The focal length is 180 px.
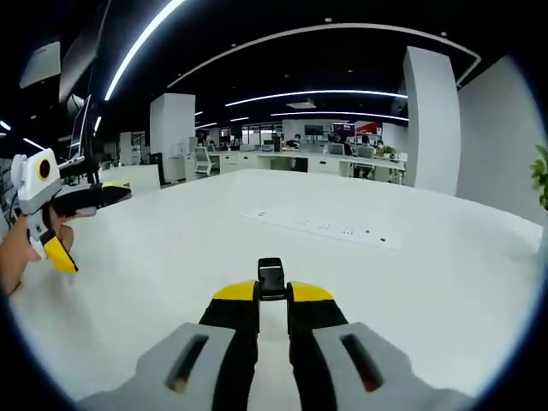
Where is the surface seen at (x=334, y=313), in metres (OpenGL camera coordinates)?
(0.028, -0.049, -0.069)

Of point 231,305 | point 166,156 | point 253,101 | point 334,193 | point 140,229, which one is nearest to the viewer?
point 231,305

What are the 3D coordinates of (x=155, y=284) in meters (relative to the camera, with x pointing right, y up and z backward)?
(-0.136, -0.090, -0.163)

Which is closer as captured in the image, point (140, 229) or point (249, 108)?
point (140, 229)

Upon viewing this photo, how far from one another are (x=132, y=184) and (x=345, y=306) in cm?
217.8

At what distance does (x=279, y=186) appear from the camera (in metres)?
0.639

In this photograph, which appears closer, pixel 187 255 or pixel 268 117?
pixel 187 255

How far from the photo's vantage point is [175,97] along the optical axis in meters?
3.562

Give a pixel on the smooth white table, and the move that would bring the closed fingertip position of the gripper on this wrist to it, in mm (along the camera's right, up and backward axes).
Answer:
(411,282), offset (154, -36, -28)

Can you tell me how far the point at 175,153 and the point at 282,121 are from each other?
3004mm

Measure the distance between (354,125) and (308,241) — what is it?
17.560ft

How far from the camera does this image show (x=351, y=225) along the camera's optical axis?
319mm

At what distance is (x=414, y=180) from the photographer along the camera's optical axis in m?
1.707

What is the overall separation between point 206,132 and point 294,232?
5599 millimetres

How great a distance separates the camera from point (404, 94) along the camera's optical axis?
279.7 cm

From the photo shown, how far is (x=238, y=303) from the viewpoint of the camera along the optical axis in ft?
0.268

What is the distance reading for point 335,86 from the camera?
11.856 ft

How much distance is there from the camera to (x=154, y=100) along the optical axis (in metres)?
3.538
